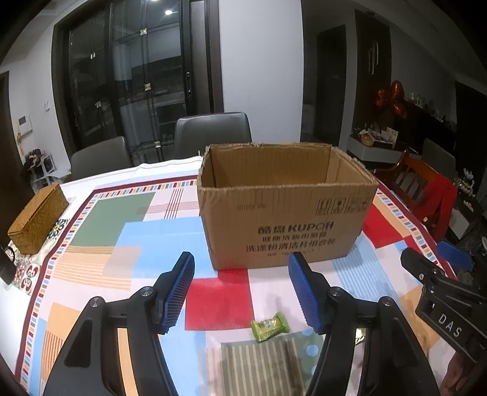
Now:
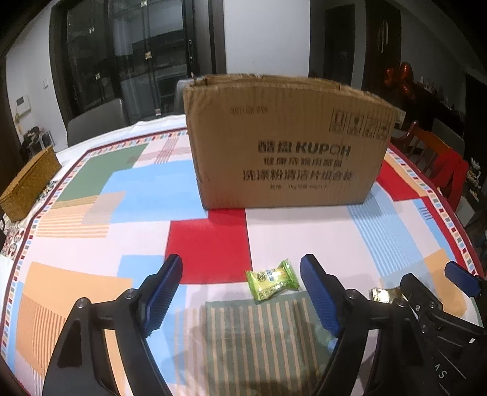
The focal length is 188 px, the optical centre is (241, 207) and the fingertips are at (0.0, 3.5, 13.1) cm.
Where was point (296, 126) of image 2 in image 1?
[289, 215]
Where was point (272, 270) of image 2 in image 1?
[269, 320]
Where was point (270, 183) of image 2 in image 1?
[267, 252]
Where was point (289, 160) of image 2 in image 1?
[282, 237]
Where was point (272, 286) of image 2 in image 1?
[269, 331]
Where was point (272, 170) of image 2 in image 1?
[269, 244]
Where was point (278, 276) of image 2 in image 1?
[274, 324]
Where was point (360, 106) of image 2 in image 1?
[343, 192]
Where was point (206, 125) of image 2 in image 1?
[217, 217]
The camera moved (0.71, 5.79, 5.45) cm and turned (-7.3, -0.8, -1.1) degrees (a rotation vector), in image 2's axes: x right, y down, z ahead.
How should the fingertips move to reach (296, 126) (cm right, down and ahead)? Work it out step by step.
Match in image 1: (289, 215)
Lens distortion: too large to triangulate
Estimated depth ~ 15.7 cm
Right of the camera ~ 5.1 cm
Down from the camera ~ -7.5 cm
From the fingertips = (right, down, depth) - fingertips = (5.1, -7.5, 15.7) - (0.0, 3.5, 13.1) = (5.1, -11.0, 2.6) cm
Between the fingers? no
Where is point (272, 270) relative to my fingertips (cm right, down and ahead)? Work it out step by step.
Match in image 1: (269, 320)
Lens distortion: too large to triangulate
Estimated depth ~ 16.6 cm
Right of the camera ~ 2.9 cm
Down from the camera ~ 5.9 cm
From the fingertips = (right, down, depth) - fingertips = (2.9, 5.9, 16.6) - (0.0, 3.5, 13.1) = (2.9, 2.4, 3.5) cm
Between the fingers? no
